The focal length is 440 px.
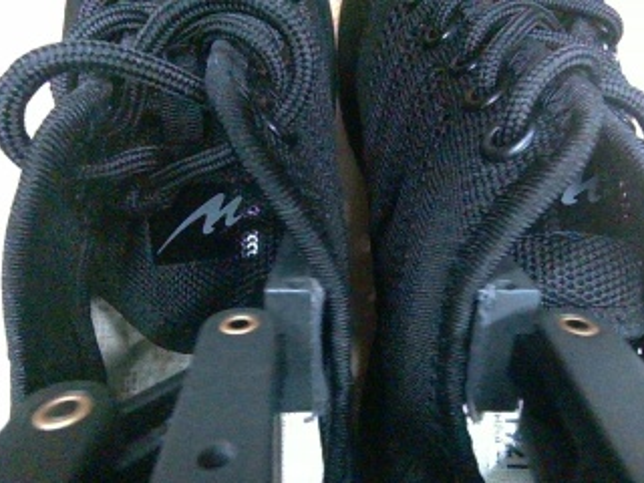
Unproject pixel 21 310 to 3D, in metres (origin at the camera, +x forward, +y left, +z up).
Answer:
(0.079, 0.053, -0.012)

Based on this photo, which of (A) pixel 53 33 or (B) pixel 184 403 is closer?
(B) pixel 184 403

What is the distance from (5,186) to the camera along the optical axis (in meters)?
0.191

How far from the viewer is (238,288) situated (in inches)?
3.81

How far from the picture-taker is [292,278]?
0.081 m

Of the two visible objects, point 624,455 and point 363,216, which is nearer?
point 624,455

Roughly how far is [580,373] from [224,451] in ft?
0.161

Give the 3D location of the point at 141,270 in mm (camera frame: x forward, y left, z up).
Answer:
(96, 39, -6)

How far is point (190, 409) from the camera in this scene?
0.057 m

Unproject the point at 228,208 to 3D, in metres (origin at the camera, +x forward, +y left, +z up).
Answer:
(0.095, 0.020, 0.007)

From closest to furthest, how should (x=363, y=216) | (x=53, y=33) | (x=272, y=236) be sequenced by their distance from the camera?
(x=272, y=236), (x=363, y=216), (x=53, y=33)

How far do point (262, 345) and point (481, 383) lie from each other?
0.040 metres

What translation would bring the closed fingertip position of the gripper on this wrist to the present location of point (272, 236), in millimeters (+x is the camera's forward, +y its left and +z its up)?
(-16, 26, 9)

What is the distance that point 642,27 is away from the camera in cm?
19.2

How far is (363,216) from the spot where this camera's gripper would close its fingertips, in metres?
0.063

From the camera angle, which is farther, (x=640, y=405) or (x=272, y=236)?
(x=272, y=236)

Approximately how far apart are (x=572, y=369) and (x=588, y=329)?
0.037 feet

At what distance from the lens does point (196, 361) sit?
0.216ft

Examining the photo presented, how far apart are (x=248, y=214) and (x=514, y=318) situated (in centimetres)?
5.7

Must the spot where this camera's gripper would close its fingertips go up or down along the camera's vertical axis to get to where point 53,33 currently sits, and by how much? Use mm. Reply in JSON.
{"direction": "up", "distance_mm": 102}

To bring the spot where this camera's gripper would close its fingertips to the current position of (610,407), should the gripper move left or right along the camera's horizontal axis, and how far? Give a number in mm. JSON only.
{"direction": "right", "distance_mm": 22}

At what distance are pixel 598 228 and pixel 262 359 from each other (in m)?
0.072

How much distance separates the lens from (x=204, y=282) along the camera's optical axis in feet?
0.317

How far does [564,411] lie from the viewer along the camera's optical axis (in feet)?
0.196

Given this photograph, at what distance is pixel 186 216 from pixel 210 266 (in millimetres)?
12

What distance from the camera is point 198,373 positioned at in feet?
0.208

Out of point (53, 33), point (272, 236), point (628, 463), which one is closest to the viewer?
point (628, 463)
